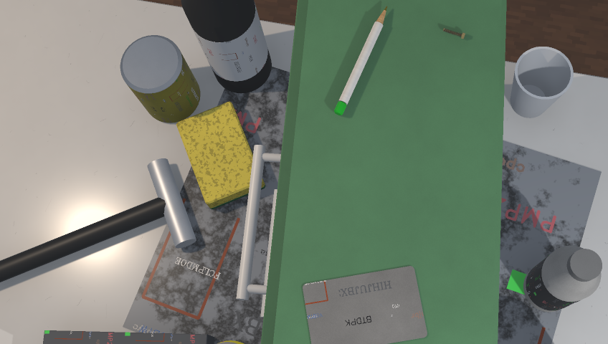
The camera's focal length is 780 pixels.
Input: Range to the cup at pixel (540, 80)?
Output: about 95.5 centimeters
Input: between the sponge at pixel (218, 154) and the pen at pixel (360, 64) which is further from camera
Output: the sponge
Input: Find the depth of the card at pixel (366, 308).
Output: about 58.3 centimeters
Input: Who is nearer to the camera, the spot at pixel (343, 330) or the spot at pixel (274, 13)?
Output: the spot at pixel (343, 330)
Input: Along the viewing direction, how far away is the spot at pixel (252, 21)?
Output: about 86.2 centimeters
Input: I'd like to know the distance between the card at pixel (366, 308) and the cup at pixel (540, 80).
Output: about 49.4 centimeters
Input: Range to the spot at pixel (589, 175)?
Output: about 93.5 centimeters
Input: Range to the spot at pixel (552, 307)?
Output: about 85.3 centimeters
